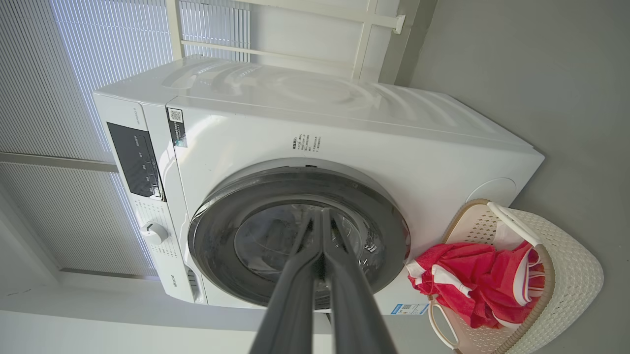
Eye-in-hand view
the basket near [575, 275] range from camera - 31.1 cm
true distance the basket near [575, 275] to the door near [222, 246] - 59.5 cm
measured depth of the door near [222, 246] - 52.4 cm
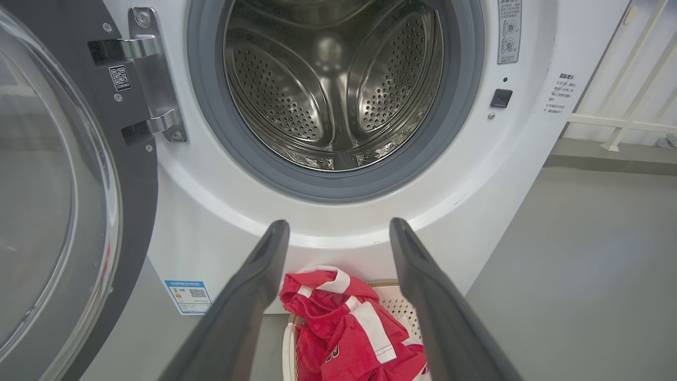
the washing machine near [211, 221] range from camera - 36.8 cm
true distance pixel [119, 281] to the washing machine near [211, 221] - 13.0 cm
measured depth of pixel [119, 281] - 25.3 cm
